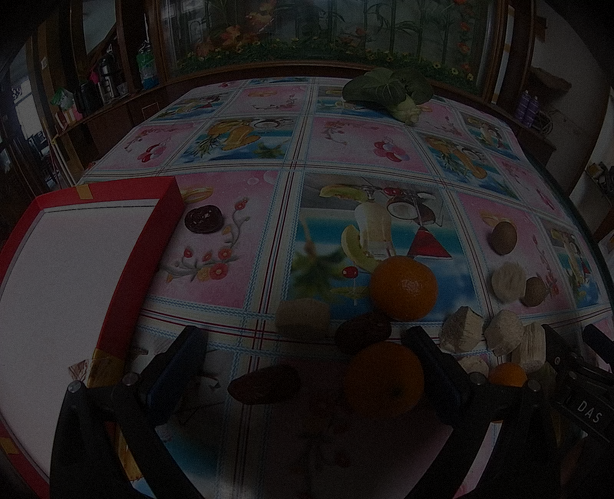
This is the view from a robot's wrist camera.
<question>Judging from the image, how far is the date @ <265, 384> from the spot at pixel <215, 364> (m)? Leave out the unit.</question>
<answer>0.033</answer>
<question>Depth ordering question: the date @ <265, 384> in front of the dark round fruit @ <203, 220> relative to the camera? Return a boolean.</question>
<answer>true</answer>
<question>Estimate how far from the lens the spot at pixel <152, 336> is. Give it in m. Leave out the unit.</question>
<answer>0.109</answer>
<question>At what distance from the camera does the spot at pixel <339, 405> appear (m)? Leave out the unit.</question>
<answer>0.093</answer>
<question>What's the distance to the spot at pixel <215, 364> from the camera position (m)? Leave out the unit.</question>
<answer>0.103</answer>
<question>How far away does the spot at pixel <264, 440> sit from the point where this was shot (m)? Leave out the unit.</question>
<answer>0.082</answer>
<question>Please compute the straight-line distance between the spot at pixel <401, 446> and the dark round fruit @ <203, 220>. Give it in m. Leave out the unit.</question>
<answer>0.171</answer>
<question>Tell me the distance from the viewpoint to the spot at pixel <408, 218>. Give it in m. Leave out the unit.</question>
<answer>0.164</answer>
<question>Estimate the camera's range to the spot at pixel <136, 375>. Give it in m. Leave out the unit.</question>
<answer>0.063</answer>
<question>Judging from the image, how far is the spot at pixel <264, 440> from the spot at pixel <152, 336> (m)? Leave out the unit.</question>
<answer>0.082</answer>
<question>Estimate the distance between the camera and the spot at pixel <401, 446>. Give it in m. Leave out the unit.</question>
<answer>0.078</answer>
